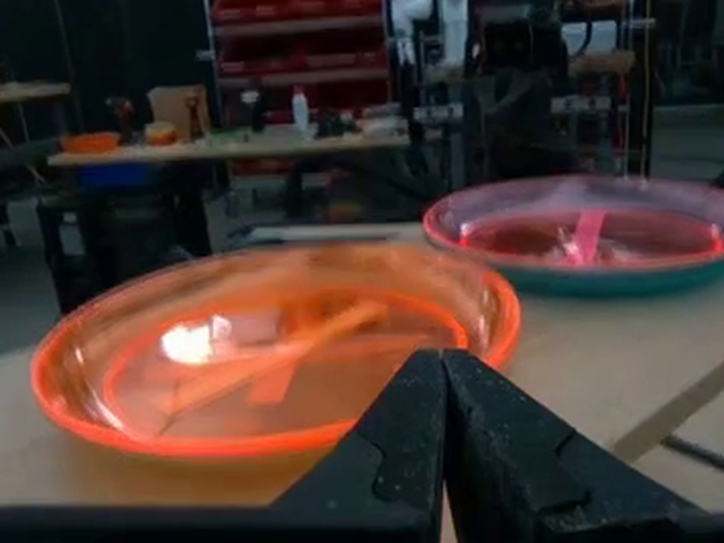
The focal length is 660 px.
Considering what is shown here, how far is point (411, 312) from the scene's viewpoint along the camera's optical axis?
9.88 inches

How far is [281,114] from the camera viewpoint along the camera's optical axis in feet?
12.17

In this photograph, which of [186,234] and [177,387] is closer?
[177,387]

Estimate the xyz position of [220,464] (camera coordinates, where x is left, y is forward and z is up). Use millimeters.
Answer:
(33, 154, -45)

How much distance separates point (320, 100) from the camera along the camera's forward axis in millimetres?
4049

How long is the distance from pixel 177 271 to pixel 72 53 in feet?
15.43

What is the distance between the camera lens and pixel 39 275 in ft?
13.28

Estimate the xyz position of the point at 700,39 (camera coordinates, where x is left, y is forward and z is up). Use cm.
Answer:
(-245.4, 463.8, 168.1)

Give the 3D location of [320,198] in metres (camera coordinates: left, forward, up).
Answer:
(0.191, 3.075, 0.340)

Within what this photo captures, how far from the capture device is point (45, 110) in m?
3.88

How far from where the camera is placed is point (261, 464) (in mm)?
155

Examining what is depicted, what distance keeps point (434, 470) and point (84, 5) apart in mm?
5006

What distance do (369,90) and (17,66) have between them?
2.33m

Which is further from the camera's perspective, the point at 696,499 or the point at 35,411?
the point at 696,499

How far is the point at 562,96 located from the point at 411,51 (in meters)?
2.46

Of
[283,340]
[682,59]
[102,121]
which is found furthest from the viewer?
[682,59]

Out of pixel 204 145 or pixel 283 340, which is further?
pixel 204 145

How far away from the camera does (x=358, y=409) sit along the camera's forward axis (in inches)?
7.31

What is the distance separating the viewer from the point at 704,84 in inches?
184.87

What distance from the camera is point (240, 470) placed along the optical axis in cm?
15.8

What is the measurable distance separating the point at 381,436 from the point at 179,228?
330.9 cm

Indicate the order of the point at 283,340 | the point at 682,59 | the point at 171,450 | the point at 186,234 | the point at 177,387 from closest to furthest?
the point at 171,450, the point at 177,387, the point at 283,340, the point at 186,234, the point at 682,59

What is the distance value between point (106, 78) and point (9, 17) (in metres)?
0.74
